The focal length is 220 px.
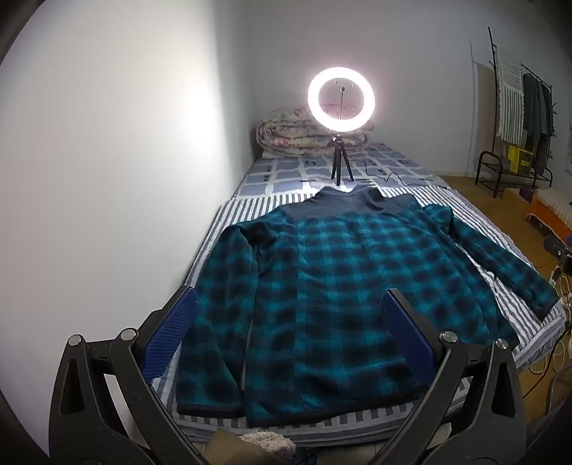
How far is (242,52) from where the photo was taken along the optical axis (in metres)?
1.05

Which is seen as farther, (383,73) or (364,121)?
(383,73)

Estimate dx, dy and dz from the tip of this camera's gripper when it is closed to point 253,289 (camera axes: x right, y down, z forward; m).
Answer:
(-0.068, 0.089, 0.298)

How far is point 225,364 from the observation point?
0.29 m

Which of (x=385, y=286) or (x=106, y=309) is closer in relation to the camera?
(x=106, y=309)

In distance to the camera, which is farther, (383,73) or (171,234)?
(383,73)

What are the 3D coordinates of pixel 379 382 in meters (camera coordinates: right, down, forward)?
(0.131, 0.218, 0.234)

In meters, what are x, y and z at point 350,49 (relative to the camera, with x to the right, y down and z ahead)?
(0.523, -1.478, 1.319)

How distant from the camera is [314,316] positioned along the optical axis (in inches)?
14.43

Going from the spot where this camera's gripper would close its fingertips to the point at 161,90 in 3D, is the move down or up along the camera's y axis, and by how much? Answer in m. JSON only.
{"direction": "up", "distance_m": 0.365}

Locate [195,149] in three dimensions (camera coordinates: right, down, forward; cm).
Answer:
(-27.9, -24.1, 60.1)

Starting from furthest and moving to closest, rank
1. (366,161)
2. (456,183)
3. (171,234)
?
(456,183) → (366,161) → (171,234)

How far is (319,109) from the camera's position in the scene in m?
0.79

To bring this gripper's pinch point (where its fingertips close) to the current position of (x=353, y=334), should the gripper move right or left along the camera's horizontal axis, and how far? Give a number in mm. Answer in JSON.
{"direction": "right", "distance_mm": 111}

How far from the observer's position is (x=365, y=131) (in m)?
1.29

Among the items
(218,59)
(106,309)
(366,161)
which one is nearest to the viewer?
(106,309)

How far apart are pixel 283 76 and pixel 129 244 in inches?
64.95

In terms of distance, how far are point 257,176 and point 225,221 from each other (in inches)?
17.37

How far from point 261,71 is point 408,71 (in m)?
1.32

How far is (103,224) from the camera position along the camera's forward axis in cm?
26.0

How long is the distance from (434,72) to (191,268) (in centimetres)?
249.6

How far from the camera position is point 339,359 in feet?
0.95

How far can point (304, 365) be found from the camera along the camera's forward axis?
28.5cm

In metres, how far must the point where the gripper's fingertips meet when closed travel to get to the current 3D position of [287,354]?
0.24

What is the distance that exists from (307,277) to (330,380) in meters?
0.23

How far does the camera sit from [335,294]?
412mm

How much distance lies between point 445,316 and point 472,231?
1.043ft
